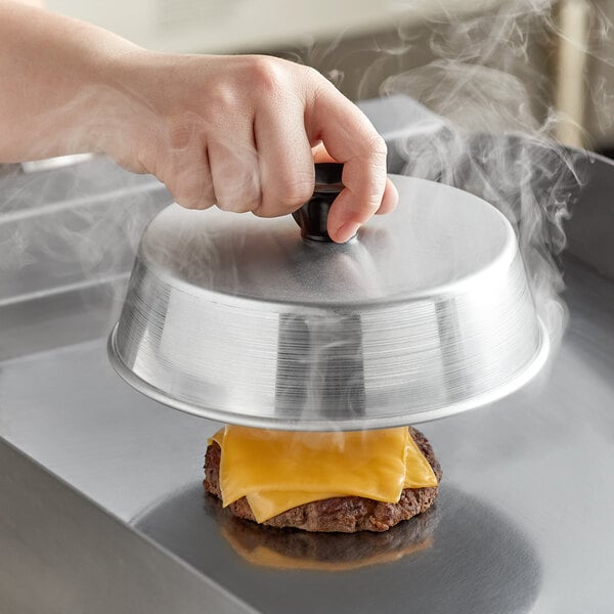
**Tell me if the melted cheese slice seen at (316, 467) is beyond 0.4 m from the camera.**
yes

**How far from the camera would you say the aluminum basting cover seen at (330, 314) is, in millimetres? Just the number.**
794

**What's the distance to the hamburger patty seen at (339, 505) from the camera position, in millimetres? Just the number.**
845

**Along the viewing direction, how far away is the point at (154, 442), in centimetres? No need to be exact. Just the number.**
93

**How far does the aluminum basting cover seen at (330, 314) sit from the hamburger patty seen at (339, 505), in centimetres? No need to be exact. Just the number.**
11

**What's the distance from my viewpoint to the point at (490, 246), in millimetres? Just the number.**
841

